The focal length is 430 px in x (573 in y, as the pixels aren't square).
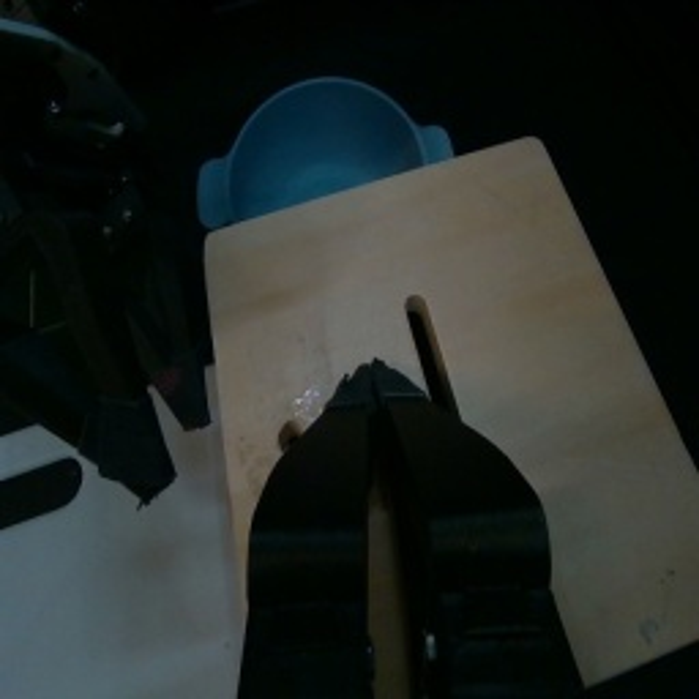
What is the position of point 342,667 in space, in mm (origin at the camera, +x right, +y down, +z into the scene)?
(-1, 37, 66)

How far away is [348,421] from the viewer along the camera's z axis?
10.4 centimetres

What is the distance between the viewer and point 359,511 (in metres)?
0.076

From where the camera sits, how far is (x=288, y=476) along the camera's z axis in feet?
0.278

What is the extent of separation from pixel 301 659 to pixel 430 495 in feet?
0.100

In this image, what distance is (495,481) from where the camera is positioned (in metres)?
0.080

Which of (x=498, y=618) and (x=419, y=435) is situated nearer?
(x=498, y=618)

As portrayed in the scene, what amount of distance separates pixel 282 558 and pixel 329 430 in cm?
3.2

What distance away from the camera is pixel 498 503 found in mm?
75

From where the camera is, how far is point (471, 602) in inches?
2.81

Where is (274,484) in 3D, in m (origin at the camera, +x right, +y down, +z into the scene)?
(-0.014, 0.019, 0.082)

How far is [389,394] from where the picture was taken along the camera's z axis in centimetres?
11.7

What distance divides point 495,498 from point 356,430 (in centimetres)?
3.5

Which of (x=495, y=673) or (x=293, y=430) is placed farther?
(x=293, y=430)

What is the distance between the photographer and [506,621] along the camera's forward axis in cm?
6.9
